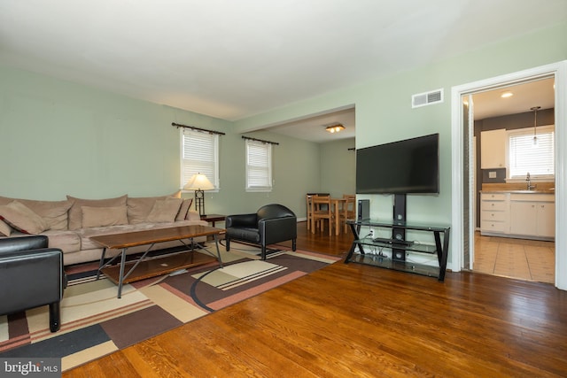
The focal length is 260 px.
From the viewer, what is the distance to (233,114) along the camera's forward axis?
552cm

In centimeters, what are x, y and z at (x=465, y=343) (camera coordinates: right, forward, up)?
(118, 168, -100)

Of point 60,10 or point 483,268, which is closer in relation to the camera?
point 60,10

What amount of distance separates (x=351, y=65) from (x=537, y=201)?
4481mm

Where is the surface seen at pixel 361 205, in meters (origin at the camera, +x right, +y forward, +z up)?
(1.10, 3.65, -0.24)

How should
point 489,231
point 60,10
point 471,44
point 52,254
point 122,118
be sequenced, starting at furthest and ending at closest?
point 489,231 → point 122,118 → point 471,44 → point 60,10 → point 52,254

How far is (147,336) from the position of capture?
1.77m

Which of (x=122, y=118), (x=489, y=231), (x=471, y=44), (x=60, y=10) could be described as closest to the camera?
(x=60, y=10)

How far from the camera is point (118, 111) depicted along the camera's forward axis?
438cm

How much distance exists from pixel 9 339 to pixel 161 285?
1.13 metres

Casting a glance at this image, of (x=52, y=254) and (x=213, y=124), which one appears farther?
(x=213, y=124)

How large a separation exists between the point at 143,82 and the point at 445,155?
14.1ft

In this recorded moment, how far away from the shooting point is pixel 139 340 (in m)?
1.72

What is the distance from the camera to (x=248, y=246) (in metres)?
4.66

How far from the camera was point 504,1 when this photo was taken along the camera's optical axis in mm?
2203

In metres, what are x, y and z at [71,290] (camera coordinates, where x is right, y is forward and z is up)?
(-2.09, 2.56, -1.00)

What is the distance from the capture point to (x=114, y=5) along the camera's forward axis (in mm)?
2229

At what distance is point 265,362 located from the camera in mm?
1515

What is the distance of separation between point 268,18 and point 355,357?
279 cm

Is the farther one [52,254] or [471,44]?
[471,44]

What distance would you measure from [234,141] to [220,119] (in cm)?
58

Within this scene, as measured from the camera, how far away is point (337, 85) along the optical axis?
13.1 feet

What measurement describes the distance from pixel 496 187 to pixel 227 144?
19.8 ft
